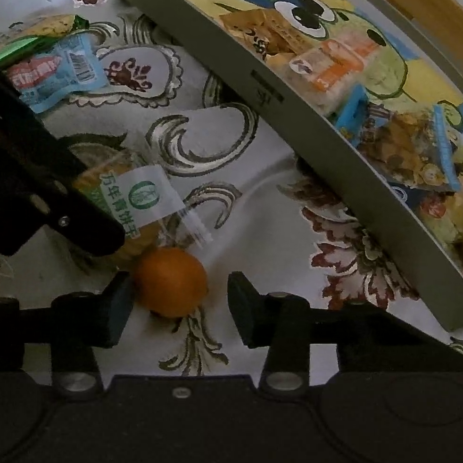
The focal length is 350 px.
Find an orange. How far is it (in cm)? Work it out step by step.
Pixel: (171, 279)
Endpoints: (138, 261), (200, 301)
Apparent span = sqrt((200 - 138)^2 + (301 - 261)^2) = 74 px
Actual span ≈ 3.5 cm
Depth = focal length * actual span / apparent span = 350 * 3.5 / 74 = 16.6 cm
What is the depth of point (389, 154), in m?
0.185
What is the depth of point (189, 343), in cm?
16.5
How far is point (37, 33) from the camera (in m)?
0.204
